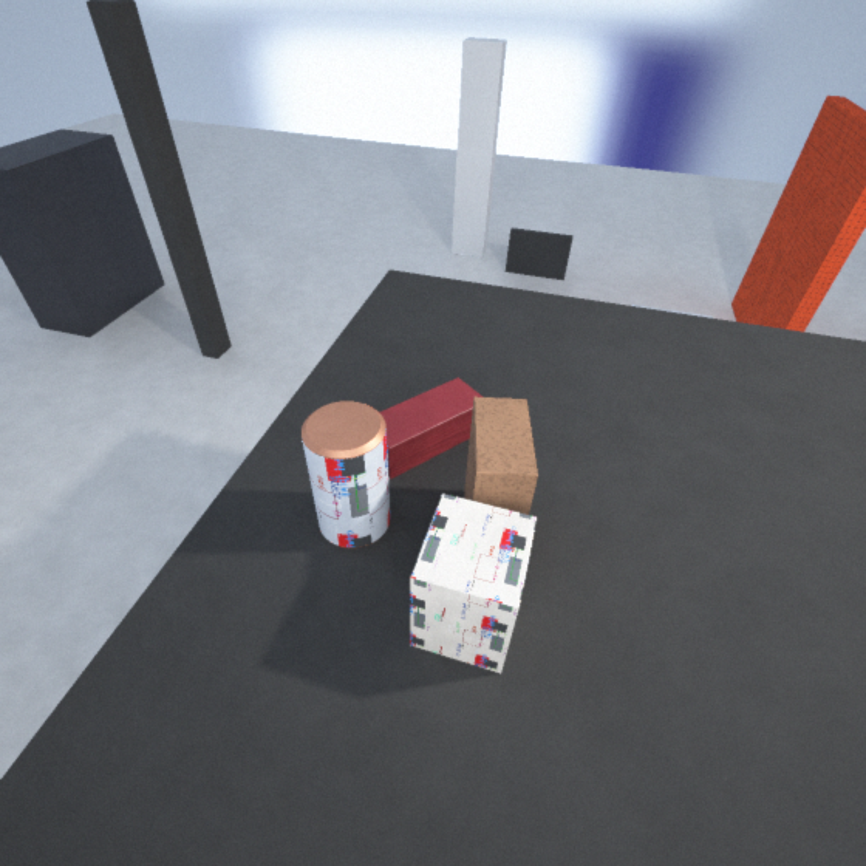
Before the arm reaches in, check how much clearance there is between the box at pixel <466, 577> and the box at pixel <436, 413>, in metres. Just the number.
0.111
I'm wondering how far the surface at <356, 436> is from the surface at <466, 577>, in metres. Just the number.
0.135
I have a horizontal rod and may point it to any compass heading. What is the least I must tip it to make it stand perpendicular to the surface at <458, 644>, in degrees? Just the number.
0
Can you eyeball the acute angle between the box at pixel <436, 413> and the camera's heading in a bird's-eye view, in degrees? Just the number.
52
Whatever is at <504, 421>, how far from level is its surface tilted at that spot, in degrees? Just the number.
0
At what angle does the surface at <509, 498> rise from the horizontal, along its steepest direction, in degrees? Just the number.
90
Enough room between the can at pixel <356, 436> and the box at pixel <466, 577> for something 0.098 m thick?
nope
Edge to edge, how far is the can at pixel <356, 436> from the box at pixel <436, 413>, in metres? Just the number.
0.028
